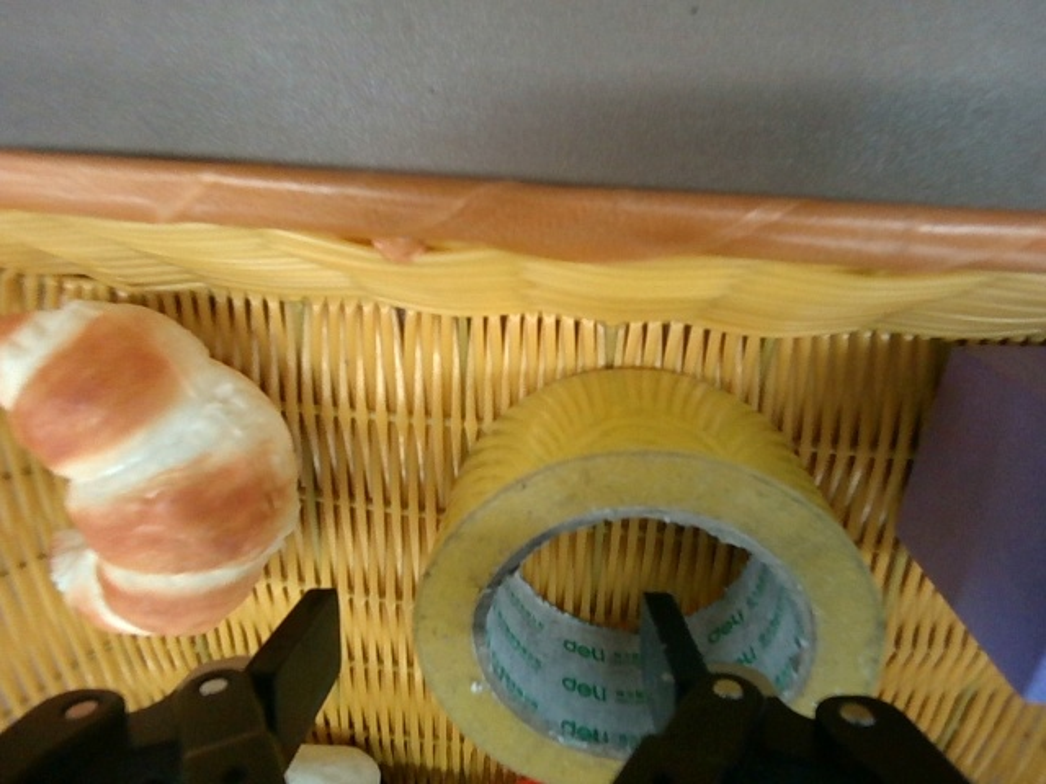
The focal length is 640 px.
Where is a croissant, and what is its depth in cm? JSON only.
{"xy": [172, 449], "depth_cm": 14.7}
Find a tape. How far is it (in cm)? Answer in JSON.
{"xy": [540, 685], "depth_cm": 18.1}
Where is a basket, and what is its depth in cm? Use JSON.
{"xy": [394, 309], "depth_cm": 17.5}
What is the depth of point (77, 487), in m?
0.147
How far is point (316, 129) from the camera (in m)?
0.162
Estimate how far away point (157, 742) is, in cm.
10.2
